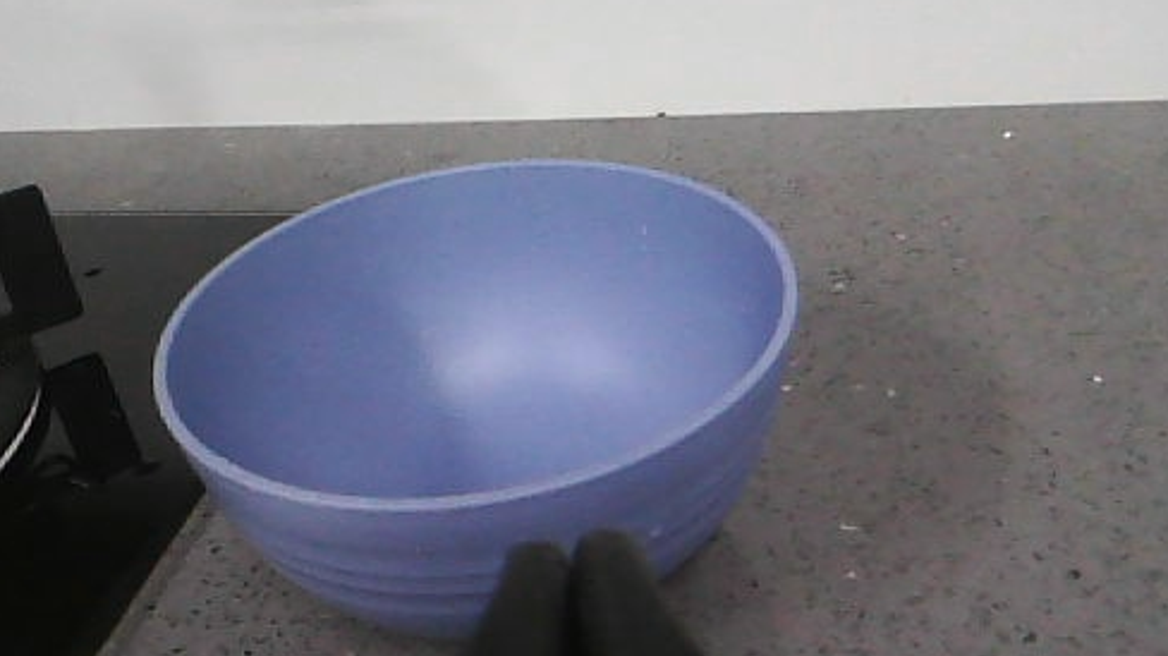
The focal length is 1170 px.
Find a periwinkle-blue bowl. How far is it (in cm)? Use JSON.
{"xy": [451, 367], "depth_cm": 34.6}
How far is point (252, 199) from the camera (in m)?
0.51
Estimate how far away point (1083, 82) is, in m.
0.52
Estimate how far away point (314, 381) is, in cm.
32.2
